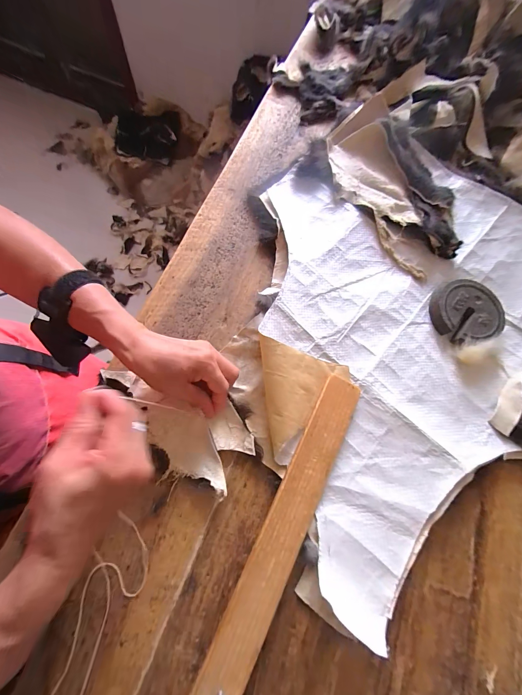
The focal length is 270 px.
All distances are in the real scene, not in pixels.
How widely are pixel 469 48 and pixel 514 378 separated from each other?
22.52 inches

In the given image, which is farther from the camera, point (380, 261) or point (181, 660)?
point (380, 261)

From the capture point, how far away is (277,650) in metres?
0.296

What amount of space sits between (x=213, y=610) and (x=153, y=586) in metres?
0.070

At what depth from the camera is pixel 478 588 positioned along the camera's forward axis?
33.3 centimetres

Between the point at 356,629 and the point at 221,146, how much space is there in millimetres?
1462

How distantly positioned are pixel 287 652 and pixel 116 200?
5.519ft

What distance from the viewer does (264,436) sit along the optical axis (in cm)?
34.3

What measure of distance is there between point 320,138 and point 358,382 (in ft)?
1.361

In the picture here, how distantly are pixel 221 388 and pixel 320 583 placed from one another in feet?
0.716

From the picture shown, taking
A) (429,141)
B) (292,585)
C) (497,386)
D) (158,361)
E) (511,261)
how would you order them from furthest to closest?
1. (429,141)
2. (511,261)
3. (497,386)
4. (292,585)
5. (158,361)

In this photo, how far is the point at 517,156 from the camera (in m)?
0.476

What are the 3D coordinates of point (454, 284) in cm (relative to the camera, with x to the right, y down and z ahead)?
(27.9, -9.4, 40.6)

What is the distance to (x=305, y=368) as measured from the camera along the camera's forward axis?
0.350 metres

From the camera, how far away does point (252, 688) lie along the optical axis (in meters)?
0.285

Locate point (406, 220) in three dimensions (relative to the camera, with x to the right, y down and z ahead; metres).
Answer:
(0.223, -0.199, 0.425)

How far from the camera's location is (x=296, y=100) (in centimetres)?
50.1

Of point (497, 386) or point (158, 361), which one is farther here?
point (497, 386)

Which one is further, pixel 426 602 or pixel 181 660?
pixel 426 602

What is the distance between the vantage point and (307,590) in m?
0.307

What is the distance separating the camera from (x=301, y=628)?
0.995ft

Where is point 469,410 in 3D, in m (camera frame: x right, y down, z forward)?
(0.271, 0.080, 0.375)

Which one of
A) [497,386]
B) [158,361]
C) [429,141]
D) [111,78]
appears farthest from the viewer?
[111,78]
